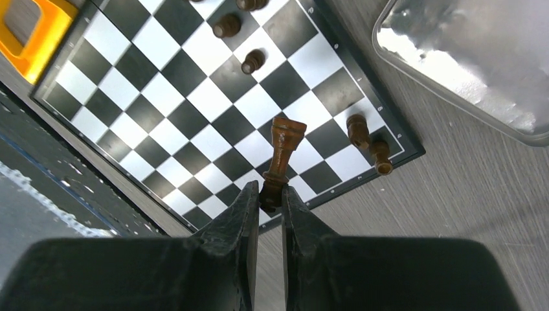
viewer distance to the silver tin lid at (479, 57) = 8.4 inches
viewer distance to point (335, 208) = 12.7 inches
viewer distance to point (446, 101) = 9.3 inches
